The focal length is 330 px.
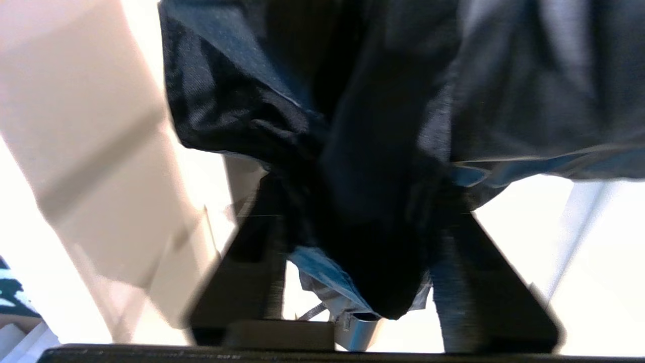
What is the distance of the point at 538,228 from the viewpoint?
0.185 meters

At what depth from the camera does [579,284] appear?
18.7 centimetres

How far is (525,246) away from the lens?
0.192 m

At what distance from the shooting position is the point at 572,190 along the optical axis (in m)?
0.172

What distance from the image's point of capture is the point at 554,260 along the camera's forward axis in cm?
19.4

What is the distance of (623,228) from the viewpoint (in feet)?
0.517

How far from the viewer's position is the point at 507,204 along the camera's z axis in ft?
0.589

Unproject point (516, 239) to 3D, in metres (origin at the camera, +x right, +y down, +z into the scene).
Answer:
(0.115, 0.034, 0.190)

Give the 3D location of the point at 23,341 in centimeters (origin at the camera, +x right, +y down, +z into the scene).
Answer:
(-75.0, 39.9, 81.0)

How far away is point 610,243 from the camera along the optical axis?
16.5 centimetres

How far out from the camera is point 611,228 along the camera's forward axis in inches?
6.45
